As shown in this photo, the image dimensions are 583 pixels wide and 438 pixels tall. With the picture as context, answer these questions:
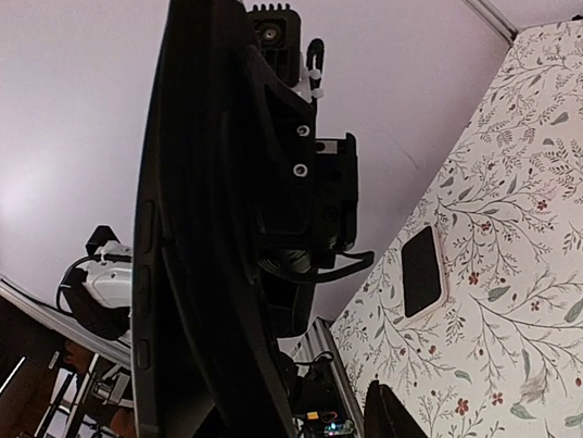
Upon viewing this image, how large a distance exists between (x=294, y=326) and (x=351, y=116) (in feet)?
1.529

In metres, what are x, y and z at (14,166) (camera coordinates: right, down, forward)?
(-0.548, -0.100, 0.588)

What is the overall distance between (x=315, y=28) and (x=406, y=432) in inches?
25.67

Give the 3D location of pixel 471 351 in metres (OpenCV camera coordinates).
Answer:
(0.204, 0.151, 0.369)

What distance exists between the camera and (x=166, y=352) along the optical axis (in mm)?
79

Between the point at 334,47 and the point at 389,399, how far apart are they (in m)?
0.636

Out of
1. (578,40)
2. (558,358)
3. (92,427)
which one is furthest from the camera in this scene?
(92,427)

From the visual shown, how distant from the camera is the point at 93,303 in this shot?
36.0cm

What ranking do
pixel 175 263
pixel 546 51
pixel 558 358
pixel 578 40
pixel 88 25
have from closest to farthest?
pixel 175 263, pixel 558 358, pixel 578 40, pixel 546 51, pixel 88 25

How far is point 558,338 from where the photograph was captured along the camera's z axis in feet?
0.903

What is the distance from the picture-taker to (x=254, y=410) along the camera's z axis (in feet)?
0.235

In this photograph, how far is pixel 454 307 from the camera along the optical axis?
1.419 feet

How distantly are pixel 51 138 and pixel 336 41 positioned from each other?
556mm

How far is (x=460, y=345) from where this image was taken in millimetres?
390

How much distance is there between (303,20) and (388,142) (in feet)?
0.904

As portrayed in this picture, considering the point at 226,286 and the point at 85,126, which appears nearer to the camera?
the point at 226,286

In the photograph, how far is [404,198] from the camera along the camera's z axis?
0.708 metres

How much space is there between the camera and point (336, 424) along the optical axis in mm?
486

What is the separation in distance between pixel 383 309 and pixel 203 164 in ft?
1.794

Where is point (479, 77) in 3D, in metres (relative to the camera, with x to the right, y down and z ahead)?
(0.384, -0.289, 0.654)

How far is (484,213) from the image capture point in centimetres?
46.5

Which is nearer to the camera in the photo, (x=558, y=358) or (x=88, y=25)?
(x=558, y=358)

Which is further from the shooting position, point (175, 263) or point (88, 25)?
point (88, 25)
